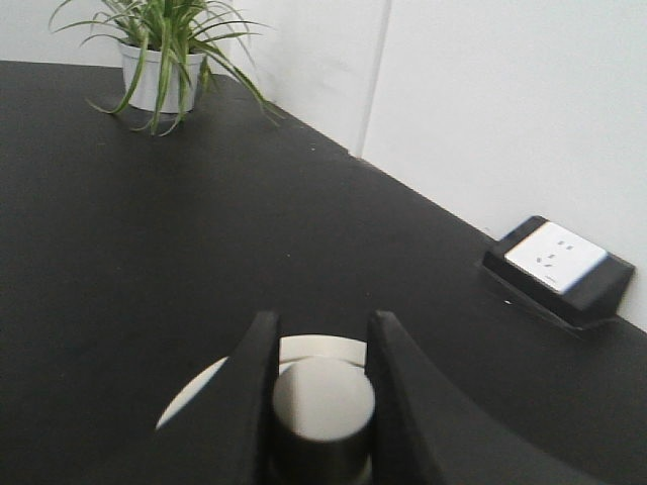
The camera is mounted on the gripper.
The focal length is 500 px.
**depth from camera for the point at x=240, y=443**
Roughly 2.9 in.

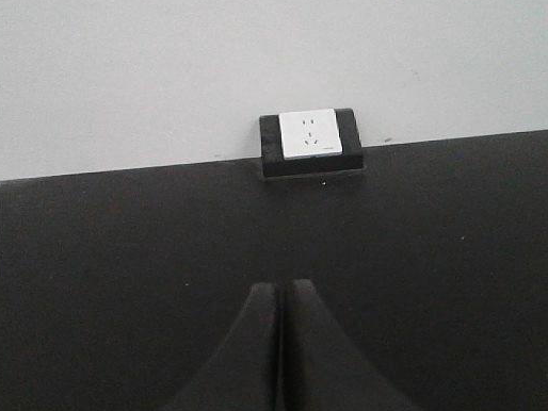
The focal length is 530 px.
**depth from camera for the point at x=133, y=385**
Roughly 16.1 in.

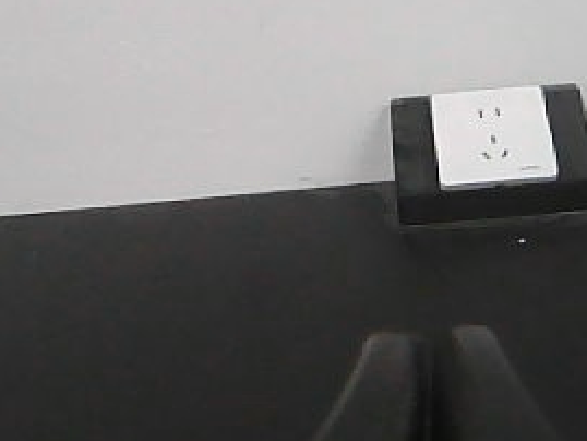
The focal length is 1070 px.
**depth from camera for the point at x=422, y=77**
Roughly 31.9 in.

